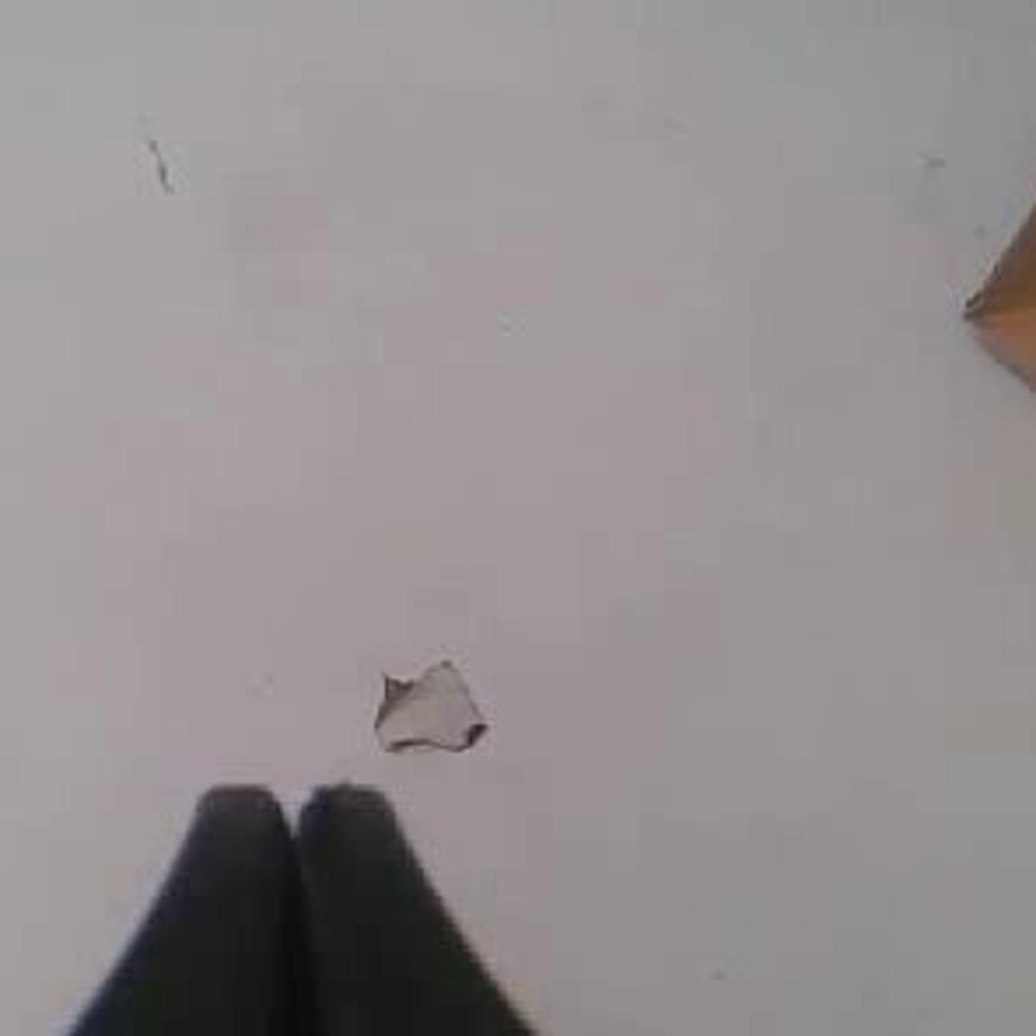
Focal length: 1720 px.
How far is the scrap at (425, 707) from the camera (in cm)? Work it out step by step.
True size ≈ 1.9 cm
Opposite edges: (379, 707), (481, 707)
Apparent size = 481 - 379 = 102 px
Distance from the camera = focal length · true size / apparent size = 1720 · 1.9 / 102 = 32.0 cm
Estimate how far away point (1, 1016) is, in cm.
27.1
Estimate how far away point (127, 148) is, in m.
0.487
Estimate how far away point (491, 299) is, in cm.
42.5
